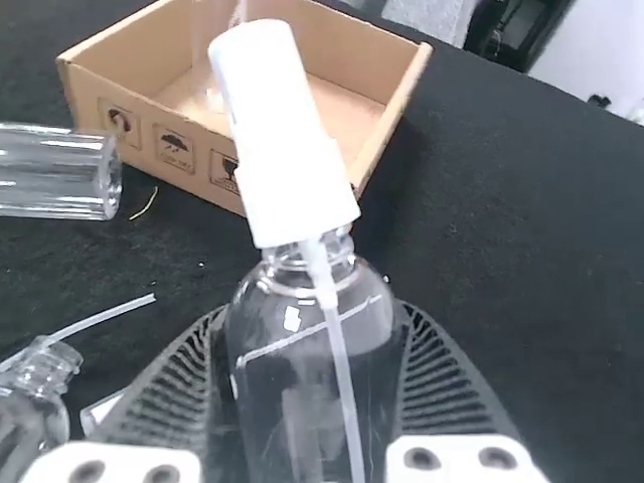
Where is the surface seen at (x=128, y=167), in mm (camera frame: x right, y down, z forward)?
(-100, -36, 244)

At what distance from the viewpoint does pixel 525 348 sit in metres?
0.224

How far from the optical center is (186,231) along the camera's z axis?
0.225 m

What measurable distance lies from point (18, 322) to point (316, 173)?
0.521 feet

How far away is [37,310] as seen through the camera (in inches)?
7.48

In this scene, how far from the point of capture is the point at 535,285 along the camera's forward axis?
0.816ft

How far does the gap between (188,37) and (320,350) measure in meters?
0.276

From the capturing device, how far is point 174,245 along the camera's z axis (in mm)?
220

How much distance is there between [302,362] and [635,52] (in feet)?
4.396

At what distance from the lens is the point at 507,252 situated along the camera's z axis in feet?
0.850

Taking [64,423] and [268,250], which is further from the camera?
[64,423]

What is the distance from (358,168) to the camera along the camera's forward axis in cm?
20.5

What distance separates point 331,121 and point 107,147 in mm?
141

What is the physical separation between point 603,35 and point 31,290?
1.346 metres

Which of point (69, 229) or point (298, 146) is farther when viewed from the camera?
point (69, 229)

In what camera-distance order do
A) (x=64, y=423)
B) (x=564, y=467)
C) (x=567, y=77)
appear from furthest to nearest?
(x=567, y=77), (x=564, y=467), (x=64, y=423)

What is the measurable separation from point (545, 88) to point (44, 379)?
1.285 feet

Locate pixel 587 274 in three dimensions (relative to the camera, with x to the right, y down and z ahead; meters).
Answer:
(0.154, 0.022, 0.261)

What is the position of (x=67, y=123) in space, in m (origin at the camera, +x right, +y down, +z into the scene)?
(-0.137, -0.062, 0.253)

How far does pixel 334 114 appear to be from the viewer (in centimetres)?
30.4

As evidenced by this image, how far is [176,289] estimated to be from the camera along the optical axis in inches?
8.13

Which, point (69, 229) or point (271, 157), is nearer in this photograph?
point (271, 157)

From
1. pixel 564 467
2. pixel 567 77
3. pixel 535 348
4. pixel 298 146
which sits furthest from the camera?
pixel 567 77
